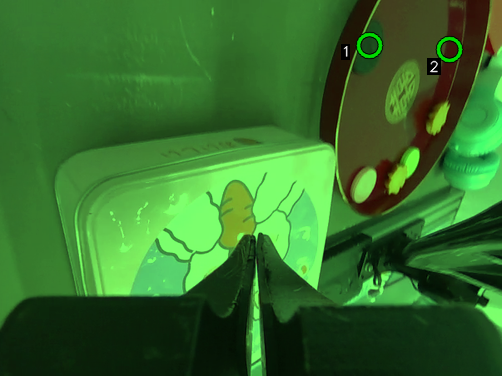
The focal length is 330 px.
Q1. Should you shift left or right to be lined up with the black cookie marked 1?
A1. right

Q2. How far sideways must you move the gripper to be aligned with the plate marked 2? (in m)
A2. right: 0.245 m

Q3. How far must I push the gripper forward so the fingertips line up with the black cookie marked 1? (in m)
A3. around 0.206 m

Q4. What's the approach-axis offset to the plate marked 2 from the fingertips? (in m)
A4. around 0.332 m

